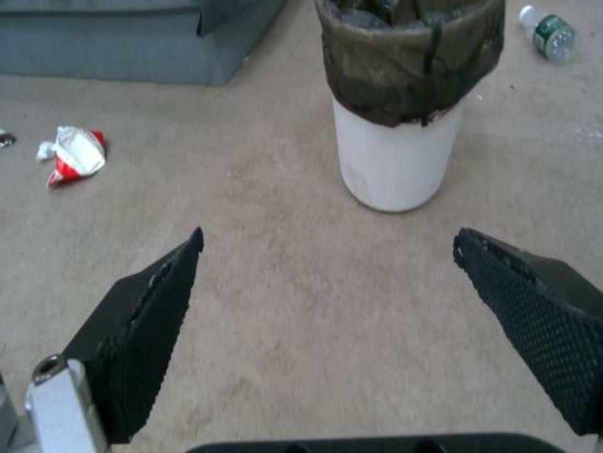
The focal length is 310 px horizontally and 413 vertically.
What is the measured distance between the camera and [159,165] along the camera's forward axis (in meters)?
0.769

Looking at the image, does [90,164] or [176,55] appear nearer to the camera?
[90,164]

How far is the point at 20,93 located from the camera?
1.131 metres

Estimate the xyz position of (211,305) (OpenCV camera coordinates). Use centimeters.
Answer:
(-15.1, 9.6, 52.5)

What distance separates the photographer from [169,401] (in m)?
0.446

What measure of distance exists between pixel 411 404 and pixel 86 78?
1.318 meters

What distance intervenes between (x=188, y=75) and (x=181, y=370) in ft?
2.473

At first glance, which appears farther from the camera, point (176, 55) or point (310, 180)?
point (176, 55)

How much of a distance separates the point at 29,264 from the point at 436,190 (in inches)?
33.28

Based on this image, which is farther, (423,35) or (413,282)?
(413,282)

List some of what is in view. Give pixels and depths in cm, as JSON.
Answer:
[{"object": "bin", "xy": [395, 158], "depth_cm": 49.1}]

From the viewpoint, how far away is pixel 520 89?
719 mm

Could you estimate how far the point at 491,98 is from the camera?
718 mm

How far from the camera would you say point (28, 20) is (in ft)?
3.480

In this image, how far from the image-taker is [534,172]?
22.66 inches

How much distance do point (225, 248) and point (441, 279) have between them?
0.384m

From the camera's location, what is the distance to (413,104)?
0.417 m

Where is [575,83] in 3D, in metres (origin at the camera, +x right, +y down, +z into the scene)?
(0.638, -0.254, 0.702)
